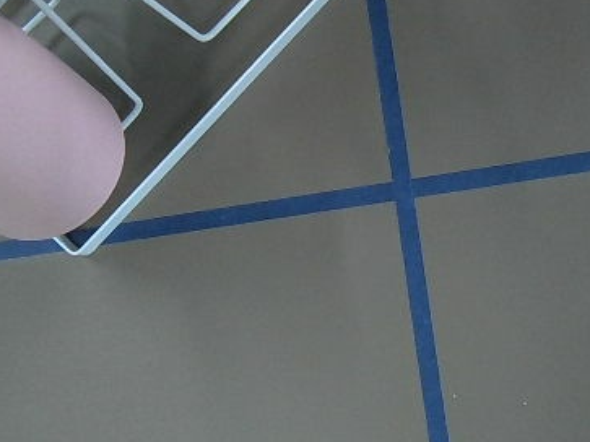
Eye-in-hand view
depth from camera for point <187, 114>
Roughly 15.9 inches.
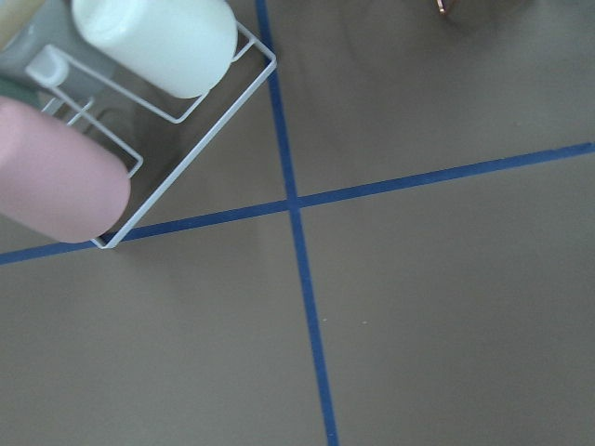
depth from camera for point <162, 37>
Roughly 10.1 inches.
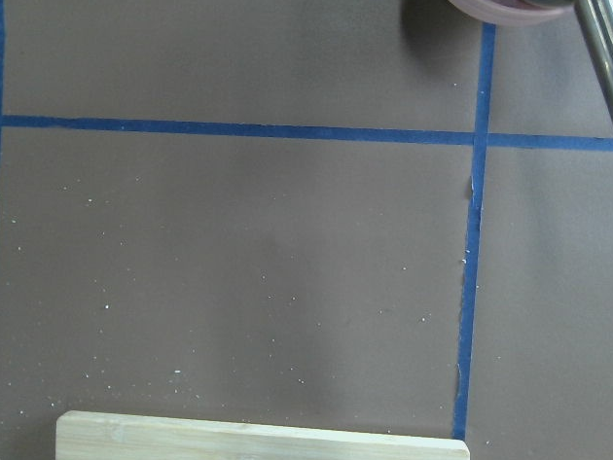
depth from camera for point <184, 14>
Roughly 14.4 inches.
